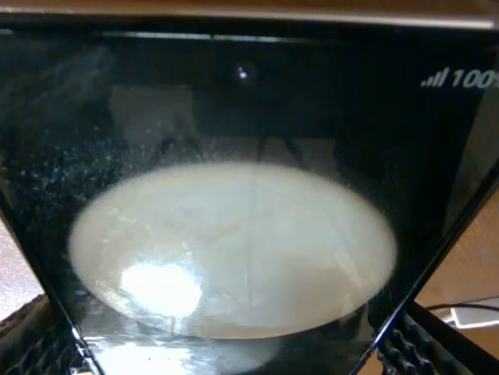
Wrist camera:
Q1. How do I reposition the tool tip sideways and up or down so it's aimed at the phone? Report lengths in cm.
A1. right by 0.2 cm and up by 5.0 cm

